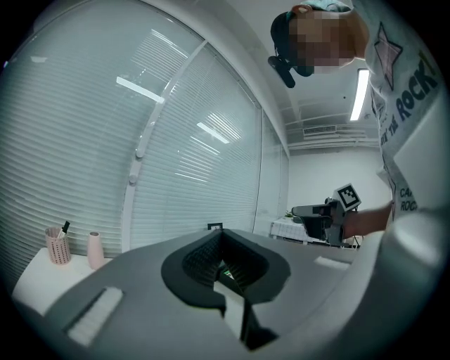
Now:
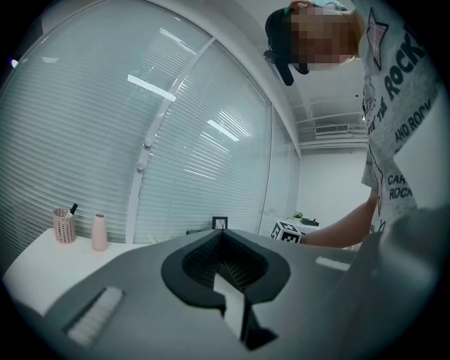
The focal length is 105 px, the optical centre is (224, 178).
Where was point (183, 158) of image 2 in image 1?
[176, 163]
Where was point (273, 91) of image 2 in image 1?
[262, 94]
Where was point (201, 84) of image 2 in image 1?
[193, 87]
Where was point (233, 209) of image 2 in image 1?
[226, 212]
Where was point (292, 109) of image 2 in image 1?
[280, 111]
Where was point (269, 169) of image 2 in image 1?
[260, 170]
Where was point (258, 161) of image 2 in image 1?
[249, 163]
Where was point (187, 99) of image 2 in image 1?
[179, 102]
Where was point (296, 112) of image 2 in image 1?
[284, 114]
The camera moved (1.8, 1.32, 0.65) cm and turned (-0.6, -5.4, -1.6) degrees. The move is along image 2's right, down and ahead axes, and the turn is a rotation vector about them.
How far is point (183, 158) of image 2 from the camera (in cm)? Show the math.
In image 1: (176, 163)
Lens distortion: small
With the camera's turn undone = (176, 163) rotated by (0.6, 5.4, 1.6) degrees = (188, 161)
Disparity in x = 188 - 183 = 5 px, too small to triangulate
Depth ~ 50.0 cm
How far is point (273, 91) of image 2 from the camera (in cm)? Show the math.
In image 1: (262, 94)
Lens distortion: too large to triangulate
Depth ~ 130.9 cm
